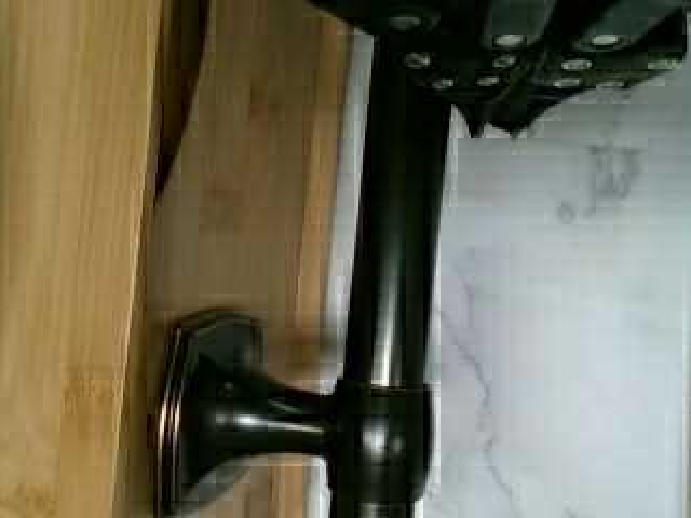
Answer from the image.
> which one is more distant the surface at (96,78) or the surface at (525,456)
Farther: the surface at (525,456)
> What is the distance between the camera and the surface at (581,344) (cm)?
I'd estimate 22.5 cm.
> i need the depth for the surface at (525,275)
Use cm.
Depth: 23.1 cm.
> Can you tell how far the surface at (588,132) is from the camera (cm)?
Roughly 22.4 cm.
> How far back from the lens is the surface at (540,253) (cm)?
22.9 cm, roughly.
